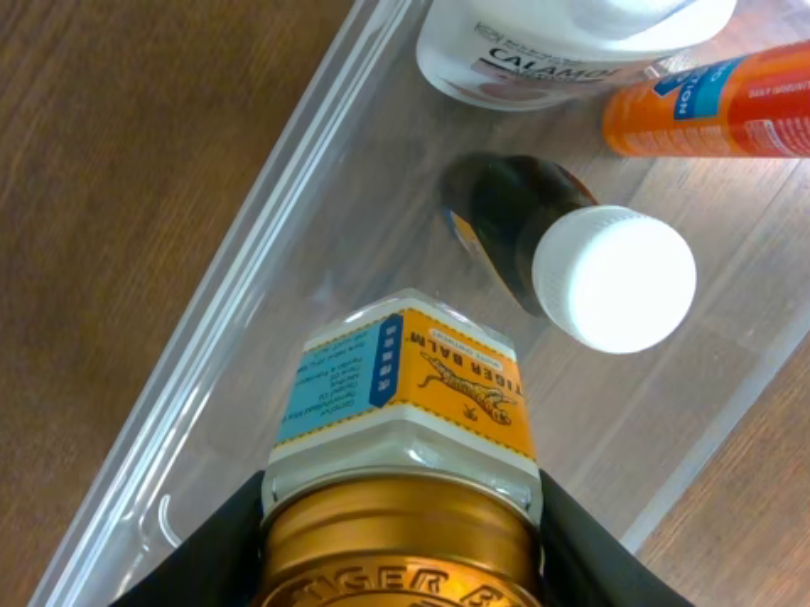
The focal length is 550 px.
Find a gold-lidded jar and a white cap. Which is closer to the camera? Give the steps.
Gold-lidded jar: pixel (394, 540), depth ≈ 6.6 cm
White cap: pixel (615, 263), depth ≈ 11.0 cm
Depths: 6.6 < 11.0
Answer: gold-lidded jar
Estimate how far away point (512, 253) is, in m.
0.139
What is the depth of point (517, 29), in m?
0.114
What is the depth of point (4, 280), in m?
0.215
